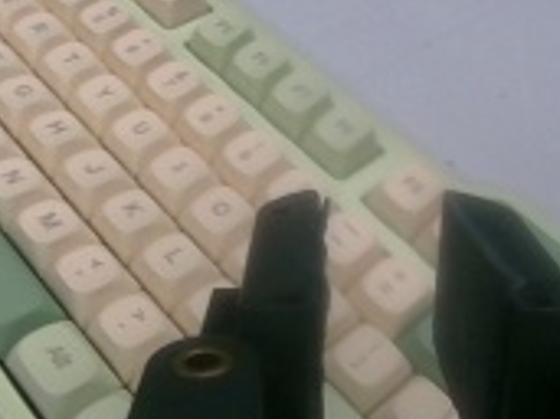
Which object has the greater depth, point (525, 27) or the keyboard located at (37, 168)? Point (525, 27)
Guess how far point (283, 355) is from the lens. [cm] 7.8 cm
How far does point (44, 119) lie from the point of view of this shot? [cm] 21.1 cm
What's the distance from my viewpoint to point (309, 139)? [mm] 214 mm
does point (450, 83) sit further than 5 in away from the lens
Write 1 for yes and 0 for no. 1
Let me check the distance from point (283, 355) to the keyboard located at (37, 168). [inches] 5.9 in
